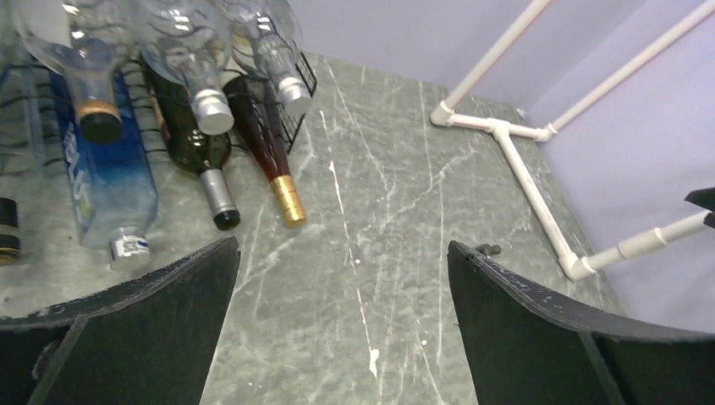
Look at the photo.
Would the wine bottle at pixel (251, 99) have to move rightward in the image to sit directly above or below the black cap at pixel (100, 126)?
no
Would a stick that only spans the distance from the camera to the wine bottle at pixel (251, 99) be long enough to touch the black cap at pixel (100, 126) from the camera?
yes
To move the black cap at pixel (100, 126) off the picture by the shortest route, should it be slid left or right?
left
If the black cap at pixel (100, 126) were moved to exactly where the wine bottle at pixel (251, 99) is, would it look smaller in the photo?
yes
